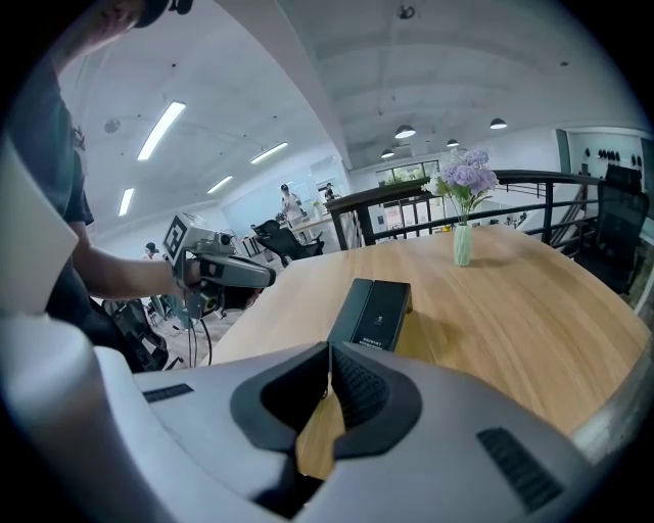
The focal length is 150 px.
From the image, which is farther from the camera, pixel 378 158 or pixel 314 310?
pixel 378 158

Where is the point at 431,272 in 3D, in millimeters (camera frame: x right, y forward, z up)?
(308, 418, -22)

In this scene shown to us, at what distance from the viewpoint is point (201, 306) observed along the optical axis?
191 millimetres

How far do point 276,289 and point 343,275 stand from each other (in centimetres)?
29.4

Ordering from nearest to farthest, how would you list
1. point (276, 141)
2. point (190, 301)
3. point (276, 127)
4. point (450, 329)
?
1. point (190, 301)
2. point (450, 329)
3. point (276, 127)
4. point (276, 141)

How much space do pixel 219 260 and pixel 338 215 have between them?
2.299 ft

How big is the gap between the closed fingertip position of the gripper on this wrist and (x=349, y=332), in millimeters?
172

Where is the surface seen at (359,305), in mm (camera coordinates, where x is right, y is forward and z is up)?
(55, 284, -78)

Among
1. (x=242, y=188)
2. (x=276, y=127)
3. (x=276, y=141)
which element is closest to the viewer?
(x=276, y=127)

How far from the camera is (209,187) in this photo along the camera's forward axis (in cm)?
416.8

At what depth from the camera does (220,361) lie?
333 millimetres

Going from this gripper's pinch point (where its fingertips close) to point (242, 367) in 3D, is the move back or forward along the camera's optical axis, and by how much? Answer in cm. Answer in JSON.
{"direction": "back", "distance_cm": 4.8}

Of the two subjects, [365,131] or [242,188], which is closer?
[365,131]

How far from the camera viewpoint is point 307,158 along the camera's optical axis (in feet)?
13.981

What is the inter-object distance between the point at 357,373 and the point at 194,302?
0.826ft

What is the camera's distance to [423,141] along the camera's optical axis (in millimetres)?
4216

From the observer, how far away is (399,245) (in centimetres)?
65.3

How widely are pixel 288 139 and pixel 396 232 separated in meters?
4.594

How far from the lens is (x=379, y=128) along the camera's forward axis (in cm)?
362.1

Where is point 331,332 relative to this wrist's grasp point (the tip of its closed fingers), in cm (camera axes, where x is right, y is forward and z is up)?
(1.0, 17.2, -7.5)

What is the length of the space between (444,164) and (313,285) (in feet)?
1.749

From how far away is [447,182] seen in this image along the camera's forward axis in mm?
293

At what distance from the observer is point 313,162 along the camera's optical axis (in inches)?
170.35

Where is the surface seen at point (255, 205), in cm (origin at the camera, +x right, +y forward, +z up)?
(-250.5, 475.2, 200.6)

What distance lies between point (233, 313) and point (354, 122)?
5.191 meters

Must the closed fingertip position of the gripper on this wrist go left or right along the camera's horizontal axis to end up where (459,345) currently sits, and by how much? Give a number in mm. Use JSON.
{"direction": "right", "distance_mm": 237}

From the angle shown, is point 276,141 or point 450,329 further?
point 276,141
